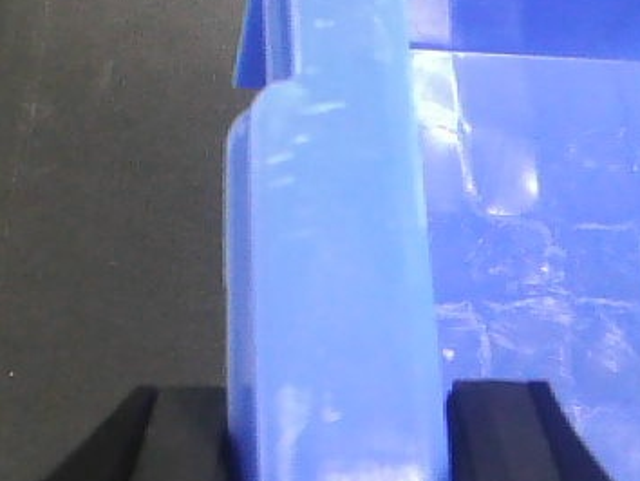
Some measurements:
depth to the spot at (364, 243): 9.4 cm
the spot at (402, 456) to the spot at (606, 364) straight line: 22.4 cm
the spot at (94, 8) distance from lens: 55.5 cm
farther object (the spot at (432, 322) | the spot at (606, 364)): the spot at (606, 364)
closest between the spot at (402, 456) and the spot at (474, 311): the spot at (402, 456)
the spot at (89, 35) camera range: 54.6 cm
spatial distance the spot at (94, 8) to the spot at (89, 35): 2.1 cm
